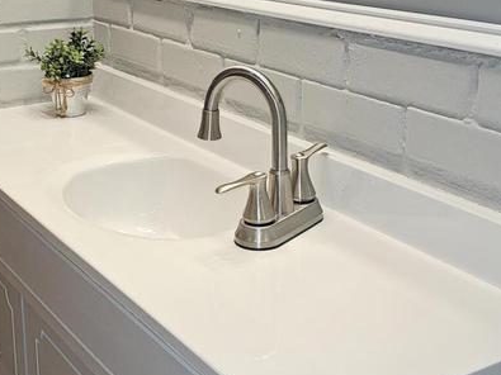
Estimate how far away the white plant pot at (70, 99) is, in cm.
165.4
